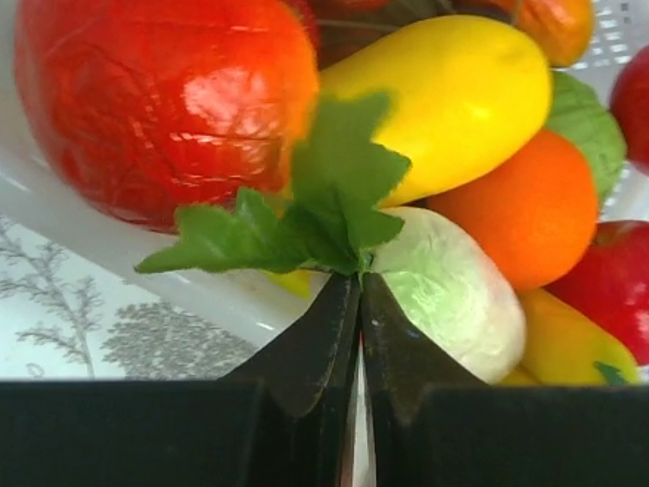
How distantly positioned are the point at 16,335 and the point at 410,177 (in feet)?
0.61

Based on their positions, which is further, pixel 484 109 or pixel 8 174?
pixel 484 109

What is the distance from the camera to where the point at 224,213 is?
0.13 metres

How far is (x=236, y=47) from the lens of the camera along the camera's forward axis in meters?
0.12

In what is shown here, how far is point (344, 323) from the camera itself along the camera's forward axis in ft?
0.35

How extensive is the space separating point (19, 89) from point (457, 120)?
5.02 inches

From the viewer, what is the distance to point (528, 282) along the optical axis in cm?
24.5

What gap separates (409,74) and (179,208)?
0.09 meters

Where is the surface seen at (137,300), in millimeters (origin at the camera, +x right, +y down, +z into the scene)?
(-90, 27, 287)

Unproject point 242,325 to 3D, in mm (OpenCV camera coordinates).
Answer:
(-27, 27, 197)

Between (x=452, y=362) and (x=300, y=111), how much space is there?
0.08 metres

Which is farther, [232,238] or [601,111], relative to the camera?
[601,111]

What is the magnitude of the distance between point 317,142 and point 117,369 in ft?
0.65

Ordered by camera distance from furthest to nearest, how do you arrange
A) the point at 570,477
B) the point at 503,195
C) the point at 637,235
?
the point at 637,235 → the point at 503,195 → the point at 570,477

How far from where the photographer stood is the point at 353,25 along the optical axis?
21.0 cm

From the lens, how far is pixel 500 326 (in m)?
0.21

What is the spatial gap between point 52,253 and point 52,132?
0.466 ft

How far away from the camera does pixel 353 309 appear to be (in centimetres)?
11.6

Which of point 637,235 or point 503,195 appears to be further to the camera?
point 637,235

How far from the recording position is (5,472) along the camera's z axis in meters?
0.03

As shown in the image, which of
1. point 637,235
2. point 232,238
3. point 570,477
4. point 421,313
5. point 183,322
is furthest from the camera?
point 183,322

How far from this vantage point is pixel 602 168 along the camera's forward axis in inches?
11.20

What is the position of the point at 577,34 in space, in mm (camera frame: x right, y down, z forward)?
(132, -109, 288)
